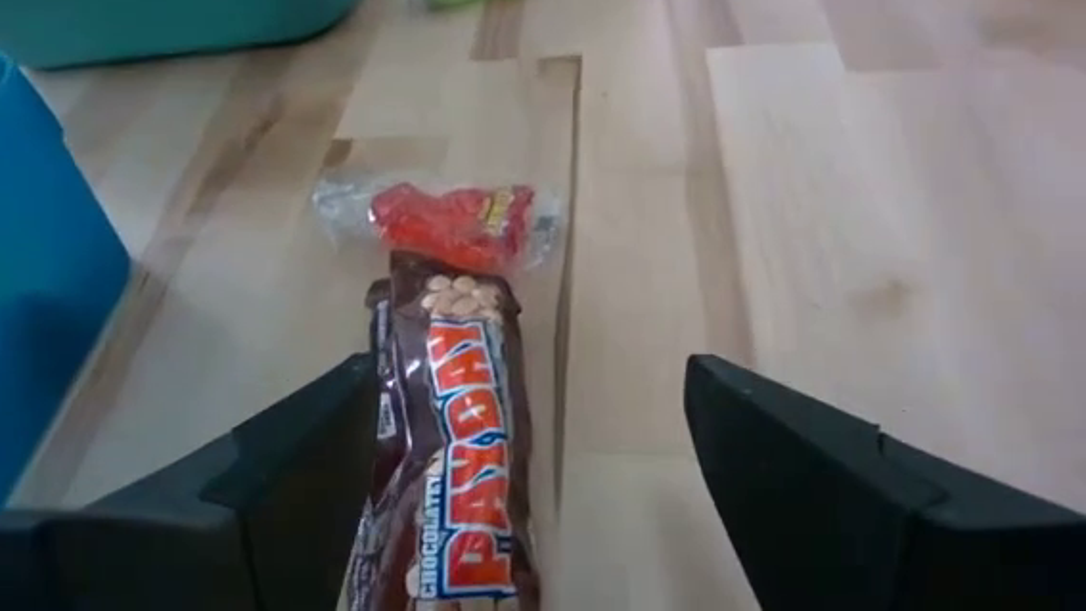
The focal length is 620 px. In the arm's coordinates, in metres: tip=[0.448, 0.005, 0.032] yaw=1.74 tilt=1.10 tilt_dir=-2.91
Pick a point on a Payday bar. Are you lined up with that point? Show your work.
Payday bar: at (451, 424)
Where the gripper would land if lowered straight down: (547, 467)
Gap right in the image ≈ -0.018 m
Gap up in the image ≈ 0.001 m
Image right, in the arm's axes = (cos(yaw), sin(yaw)) = (cos(1.74), sin(1.74)) = (-0.168, 0.986)
Image up, in the arm's axes = (-sin(yaw), cos(yaw)) = (-0.986, -0.168)
Move = gap right × image right + gap up × image up = -0.018 × (-0.168, 0.986) + 0.001 × (-0.986, -0.168) = (0.002, -0.018) m
Goal = tip + move = (0.448, 0.005) + (0.002, -0.018) = (0.450, -0.013) m
Distance to move = √(0.002² + (-0.018)²) = 0.018 m
Lined up (within 0.02 m)? 0.018 < 0.02, so yes
